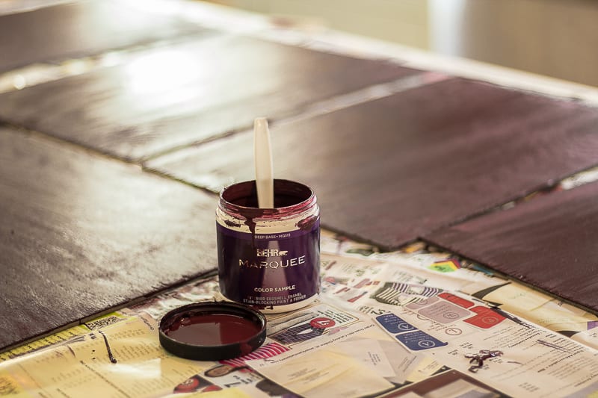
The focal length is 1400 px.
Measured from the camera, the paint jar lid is 37.6 inches away.
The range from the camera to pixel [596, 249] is 43.3 inches.
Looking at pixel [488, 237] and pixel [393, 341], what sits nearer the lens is pixel [393, 341].
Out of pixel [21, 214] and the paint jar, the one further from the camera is pixel [21, 214].
